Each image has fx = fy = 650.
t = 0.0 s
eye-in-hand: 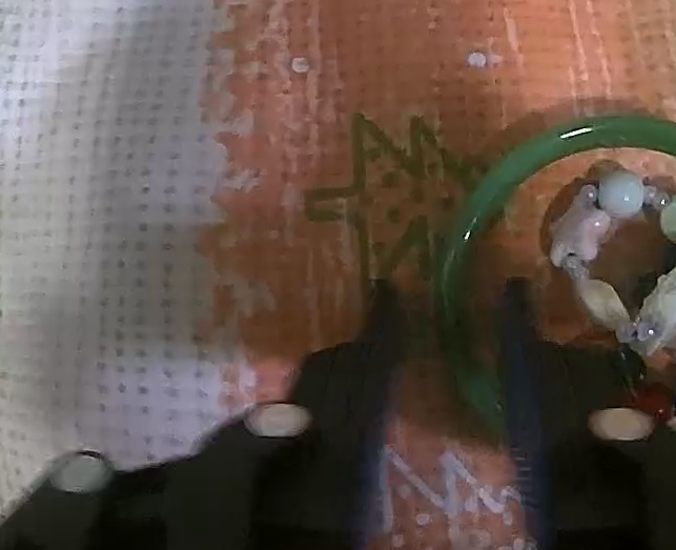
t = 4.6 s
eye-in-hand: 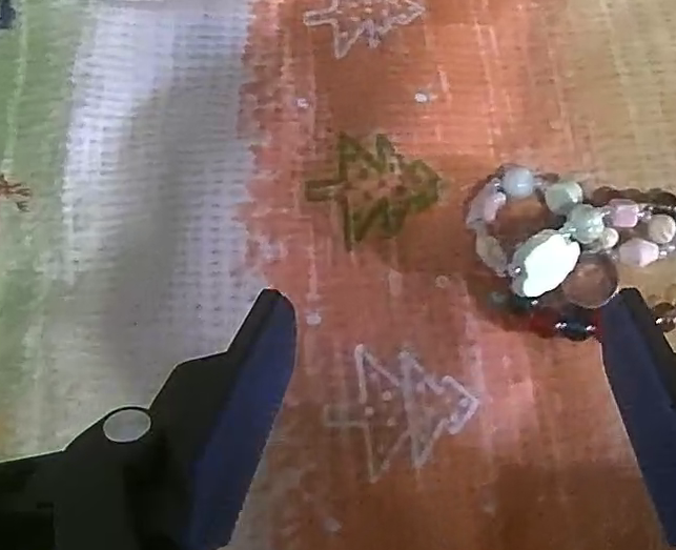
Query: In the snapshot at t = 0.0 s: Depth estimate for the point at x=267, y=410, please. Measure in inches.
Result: 3.4
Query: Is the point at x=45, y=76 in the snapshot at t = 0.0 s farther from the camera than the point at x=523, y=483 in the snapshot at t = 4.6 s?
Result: no
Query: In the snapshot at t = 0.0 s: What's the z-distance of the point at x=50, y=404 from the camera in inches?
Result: 5.0
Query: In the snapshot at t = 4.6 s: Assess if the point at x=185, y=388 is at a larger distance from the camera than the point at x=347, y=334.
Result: no
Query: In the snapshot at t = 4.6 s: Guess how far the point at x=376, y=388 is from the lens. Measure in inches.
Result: 7.1
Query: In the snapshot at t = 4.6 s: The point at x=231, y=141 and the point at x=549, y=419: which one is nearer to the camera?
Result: point at x=549, y=419
